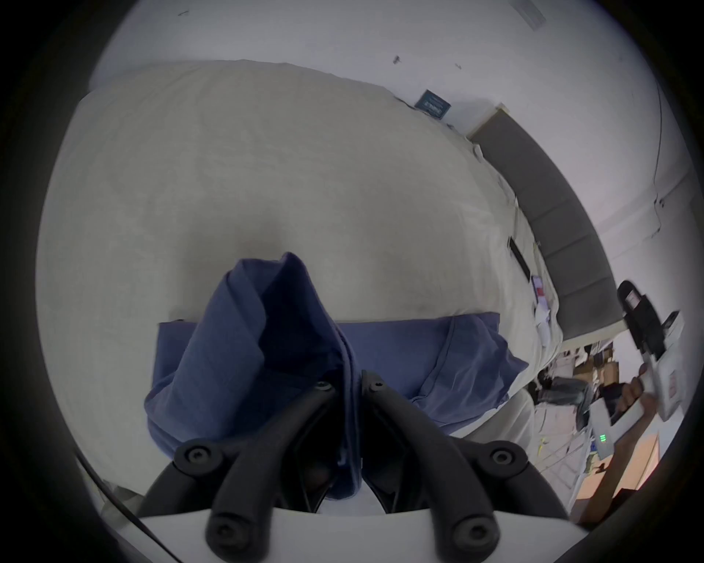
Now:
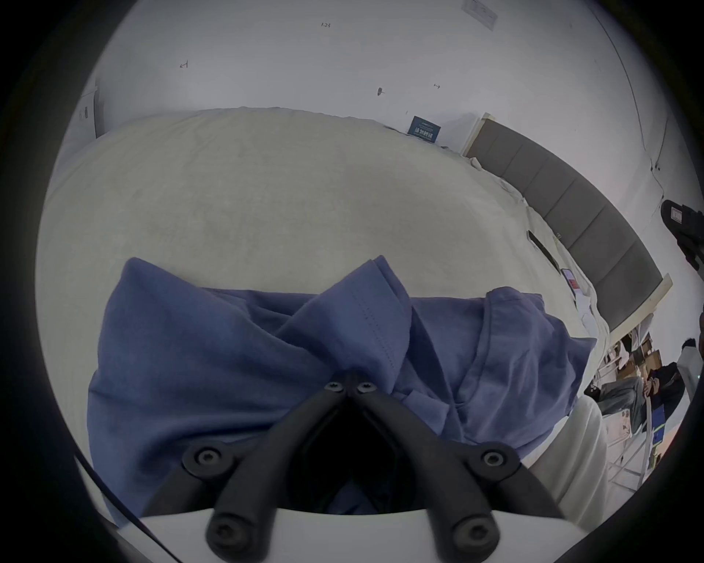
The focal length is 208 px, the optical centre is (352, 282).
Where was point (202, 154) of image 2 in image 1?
[211, 145]
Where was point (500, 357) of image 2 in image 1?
[450, 369]
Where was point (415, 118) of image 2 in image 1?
[426, 91]
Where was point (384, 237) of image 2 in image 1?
[386, 262]
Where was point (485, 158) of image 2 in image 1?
[488, 147]
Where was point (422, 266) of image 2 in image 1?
[411, 289]
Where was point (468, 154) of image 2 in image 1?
[473, 138]
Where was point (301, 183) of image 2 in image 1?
[319, 198]
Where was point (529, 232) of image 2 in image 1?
[511, 239]
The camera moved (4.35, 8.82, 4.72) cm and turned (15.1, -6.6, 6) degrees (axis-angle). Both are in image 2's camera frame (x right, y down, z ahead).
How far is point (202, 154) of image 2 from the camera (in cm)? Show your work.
Same point in image 1: (211, 145)
Lens distortion: too large to triangulate
Estimated depth ≈ 23.0 cm
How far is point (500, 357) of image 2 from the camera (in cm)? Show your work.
Same point in image 1: (450, 369)
Lens distortion: too large to triangulate
Estimated depth ≈ 13.3 cm
